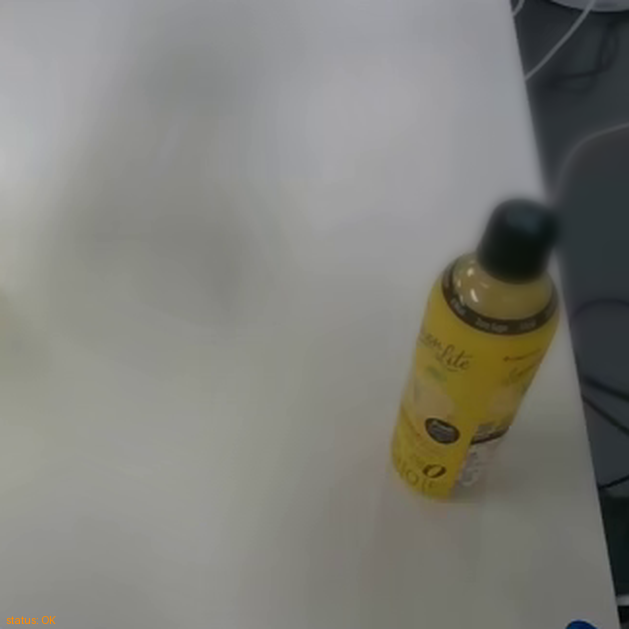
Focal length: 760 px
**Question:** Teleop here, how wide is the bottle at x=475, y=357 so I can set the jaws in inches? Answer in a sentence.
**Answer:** From the image, the width of the bottle at x=475, y=357 is estimated at 2.3 inches.

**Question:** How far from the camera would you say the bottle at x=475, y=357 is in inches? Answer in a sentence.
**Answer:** The camera is separated from the bottle at x=475, y=357 by 13.7 inches.

